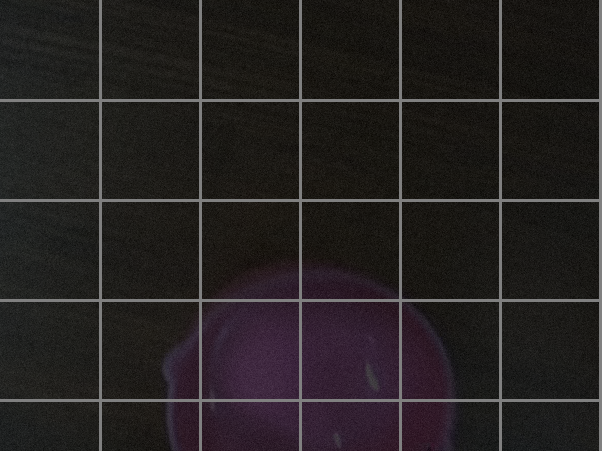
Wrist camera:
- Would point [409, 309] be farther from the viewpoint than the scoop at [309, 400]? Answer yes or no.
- No
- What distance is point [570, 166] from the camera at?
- Roughly 0.236 m
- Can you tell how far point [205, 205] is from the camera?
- Roughly 0.203 m
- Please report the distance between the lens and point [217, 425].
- Roughly 0.191 m
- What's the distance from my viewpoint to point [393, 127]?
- Roughly 0.221 m
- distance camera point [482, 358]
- Roughly 0.224 m
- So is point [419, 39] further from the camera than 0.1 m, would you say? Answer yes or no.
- Yes
